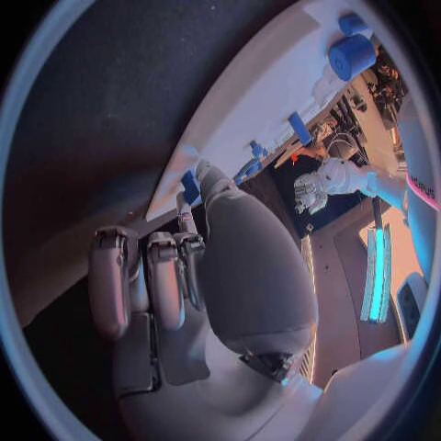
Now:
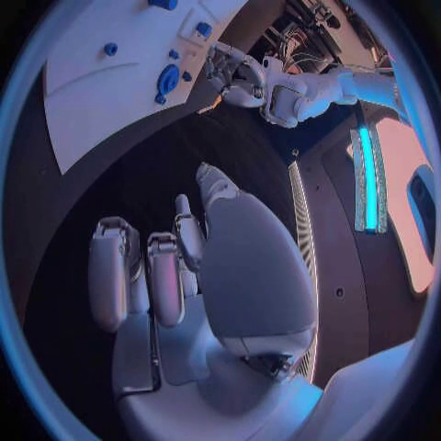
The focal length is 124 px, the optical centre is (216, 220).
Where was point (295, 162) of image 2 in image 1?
[308, 236]
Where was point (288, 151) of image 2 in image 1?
[304, 225]
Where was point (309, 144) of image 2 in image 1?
[324, 222]
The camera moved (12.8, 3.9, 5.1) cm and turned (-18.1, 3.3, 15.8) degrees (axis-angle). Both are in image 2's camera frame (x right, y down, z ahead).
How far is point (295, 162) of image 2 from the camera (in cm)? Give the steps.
In image 1: (308, 236)
Lens distortion: too large to triangulate
Depth ≈ 252.6 cm
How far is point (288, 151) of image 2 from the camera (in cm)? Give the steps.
In image 1: (304, 225)
Lens distortion: too large to triangulate
Depth ≈ 245.8 cm
